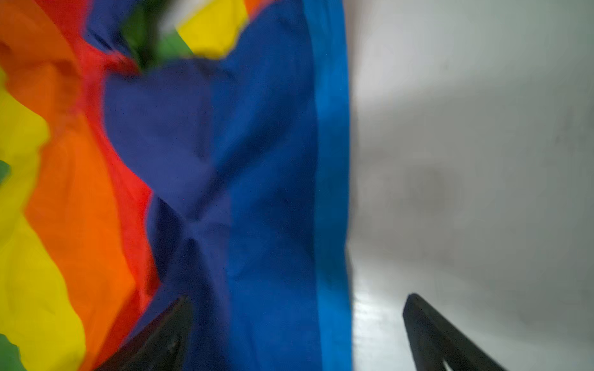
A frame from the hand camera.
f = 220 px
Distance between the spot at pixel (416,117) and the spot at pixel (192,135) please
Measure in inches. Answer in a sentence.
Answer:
The vector from the spot at pixel (416,117) to the spot at pixel (192,135) has a length of 4.9 inches.
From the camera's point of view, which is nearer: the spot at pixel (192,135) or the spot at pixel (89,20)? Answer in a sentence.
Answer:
Between the spot at pixel (192,135) and the spot at pixel (89,20), the one that comes first in depth is the spot at pixel (192,135).
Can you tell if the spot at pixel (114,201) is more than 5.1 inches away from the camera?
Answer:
Yes
